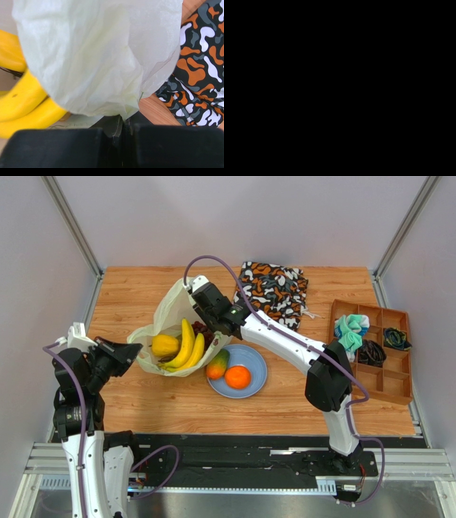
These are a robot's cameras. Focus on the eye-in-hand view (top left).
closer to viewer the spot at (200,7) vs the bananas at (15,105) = bananas at (15,105)
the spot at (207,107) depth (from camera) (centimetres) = 33.7
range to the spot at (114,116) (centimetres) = 9.6
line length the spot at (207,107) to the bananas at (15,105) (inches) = 14.6
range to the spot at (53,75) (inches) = 4.3
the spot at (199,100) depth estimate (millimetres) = 324
